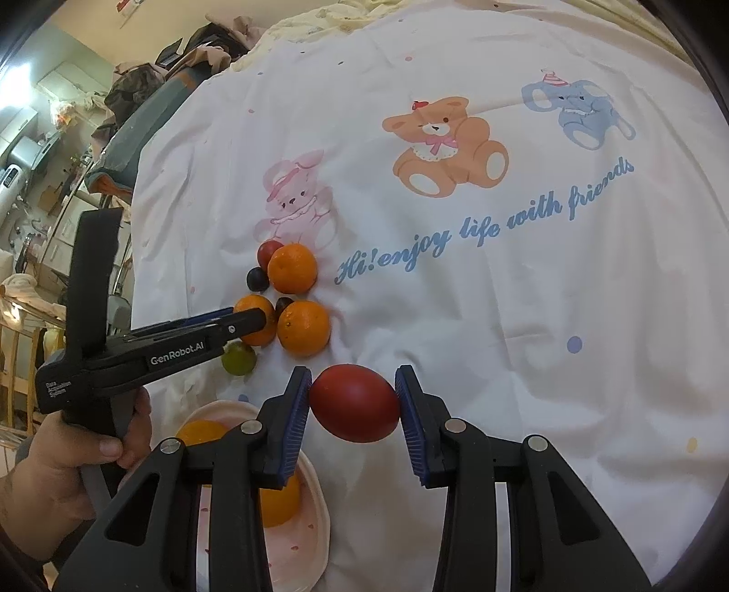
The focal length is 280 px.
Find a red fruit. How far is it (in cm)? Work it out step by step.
Location: (269, 247)
Endpoints: (258, 264), (275, 240)
Span in the image = √((275 − 258)² + (264 − 240)²) = 29 px
Physical span ≈ 2.8 cm
Distance from the camera = focal length × physical span ÷ span in the image = 280 × 2.8 ÷ 29 = 27.0 cm
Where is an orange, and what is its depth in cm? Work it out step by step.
Location: (292, 266)
Endpoints: (284, 245), (300, 293)
Span in the image = √((300 − 284)² + (293 − 245)²) = 51 px
Physical span ≈ 4.3 cm
Distance from the camera = focal length × physical span ÷ span in the image = 280 × 4.3 ÷ 51 = 23.6 cm
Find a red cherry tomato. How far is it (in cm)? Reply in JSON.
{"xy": [353, 401], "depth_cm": 10.1}
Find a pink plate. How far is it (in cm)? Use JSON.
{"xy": [310, 539], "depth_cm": 15.7}
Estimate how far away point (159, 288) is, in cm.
32.9
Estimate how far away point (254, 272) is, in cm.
26.4
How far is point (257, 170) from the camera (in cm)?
33.5
